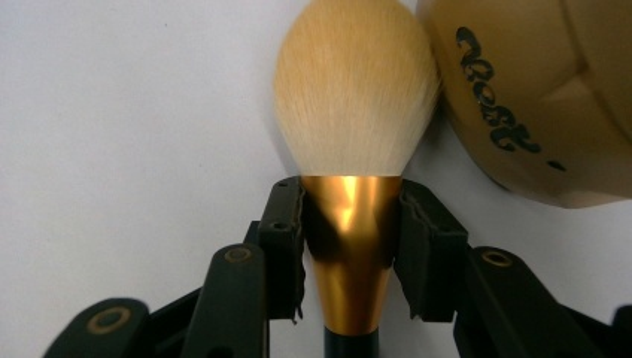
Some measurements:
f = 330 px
The real-world length of the gold ferrule comes to approximately 3.9 cm.
Width-wise, the gold ferrule comes in at 2.0 cm.
The camera sees the makeup brush at a depth of 6.9 cm.
